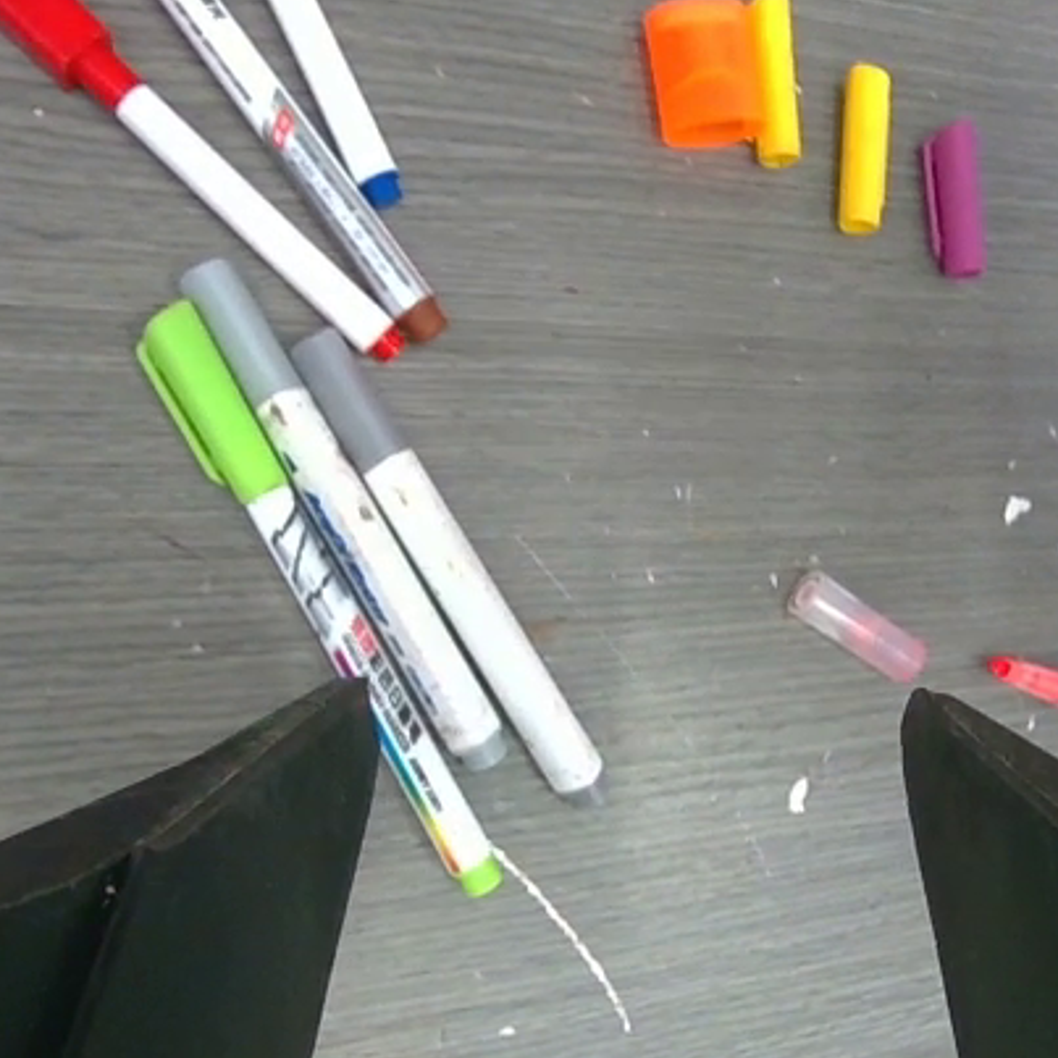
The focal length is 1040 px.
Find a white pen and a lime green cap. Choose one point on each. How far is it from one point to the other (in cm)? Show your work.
White pen: pixel (316, 56), depth ~ 22.0 cm
Lime green cap: pixel (187, 371), depth ~ 20.7 cm
Difference in the image plane ~ 7.4 cm
Depth difference = 22.0 - 20.7 = 1.3 cm
Distance = sqrt(difference in the image plane**2 + depth difference**2) = sqrt(7.4**2 + 1.3**2) = 7.5 cm
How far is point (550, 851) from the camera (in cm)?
24.6
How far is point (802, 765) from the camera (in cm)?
27.1
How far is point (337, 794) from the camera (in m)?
0.132
